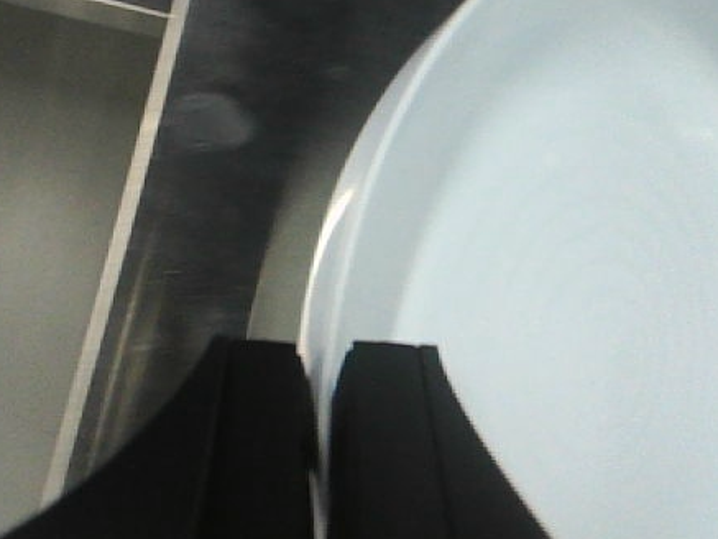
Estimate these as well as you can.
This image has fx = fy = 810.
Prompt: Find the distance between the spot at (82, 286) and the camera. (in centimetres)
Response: 99.3 cm

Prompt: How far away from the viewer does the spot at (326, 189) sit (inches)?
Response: 9.4 in

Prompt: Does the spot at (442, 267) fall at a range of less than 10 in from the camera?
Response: yes

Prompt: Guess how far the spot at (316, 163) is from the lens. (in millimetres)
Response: 240 mm

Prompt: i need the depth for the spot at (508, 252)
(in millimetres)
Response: 165 mm

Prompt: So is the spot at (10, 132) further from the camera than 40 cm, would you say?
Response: yes

